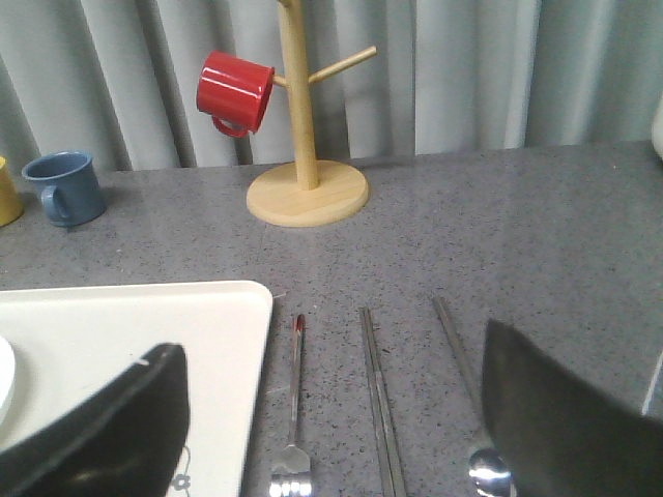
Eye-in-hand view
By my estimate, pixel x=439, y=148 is sixty-nine centimetres from the camera.
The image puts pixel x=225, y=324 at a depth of forty-four centimetres.
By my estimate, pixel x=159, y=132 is sixty-nine centimetres from the camera.
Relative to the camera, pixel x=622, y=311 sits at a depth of forty-two centimetres.
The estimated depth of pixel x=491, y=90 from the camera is sixty-five centimetres.
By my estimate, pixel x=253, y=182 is sixty-three centimetres from the camera.
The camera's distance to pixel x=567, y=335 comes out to forty centimetres.
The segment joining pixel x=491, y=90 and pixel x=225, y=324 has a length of forty-five centimetres.
